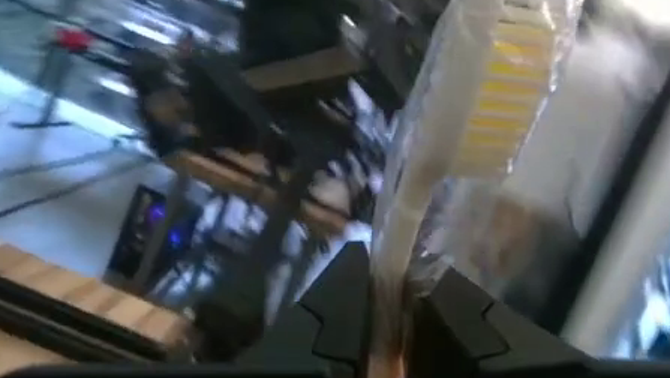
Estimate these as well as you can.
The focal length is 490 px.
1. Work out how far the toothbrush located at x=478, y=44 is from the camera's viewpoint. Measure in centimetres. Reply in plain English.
The picture puts the toothbrush located at x=478, y=44 at a depth of 6.9 centimeters.
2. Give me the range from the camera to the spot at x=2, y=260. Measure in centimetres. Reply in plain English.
In this image, the depth of the spot at x=2, y=260 is roughly 72.9 centimeters.
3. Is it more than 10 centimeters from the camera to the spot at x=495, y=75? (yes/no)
No.
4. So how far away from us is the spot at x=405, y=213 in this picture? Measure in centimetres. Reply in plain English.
The camera is separated from the spot at x=405, y=213 by 8.0 centimeters.
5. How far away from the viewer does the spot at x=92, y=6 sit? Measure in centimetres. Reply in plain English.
The spot at x=92, y=6 lies at roughly 404.9 centimeters from the camera.
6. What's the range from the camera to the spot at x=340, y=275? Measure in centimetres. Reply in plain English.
Along the camera's viewing axis, the spot at x=340, y=275 is 8.5 centimeters out.
